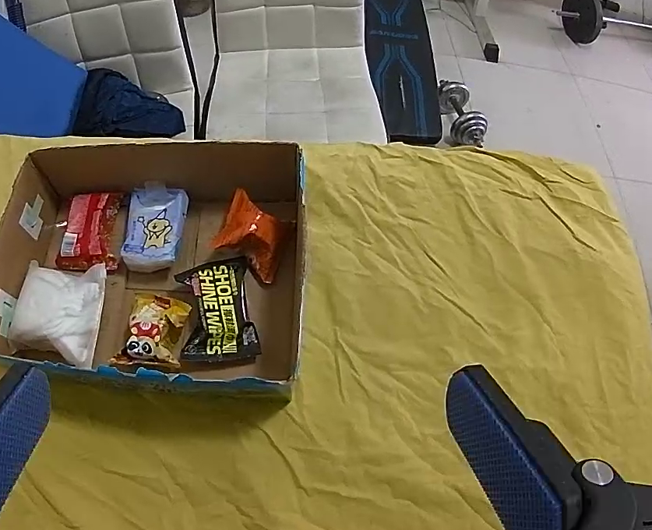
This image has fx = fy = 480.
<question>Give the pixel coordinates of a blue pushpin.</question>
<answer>I can't see the blue pushpin here.</answer>
